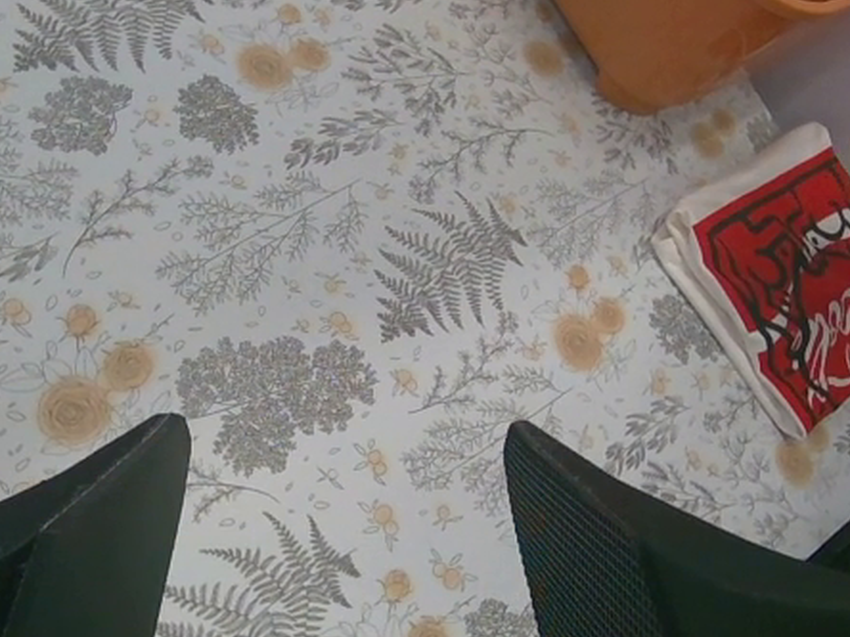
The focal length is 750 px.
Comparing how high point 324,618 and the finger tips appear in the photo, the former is lower.
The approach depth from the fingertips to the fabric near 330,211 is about 0.332 metres.
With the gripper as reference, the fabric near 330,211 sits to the left.
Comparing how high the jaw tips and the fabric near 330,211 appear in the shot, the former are lower.
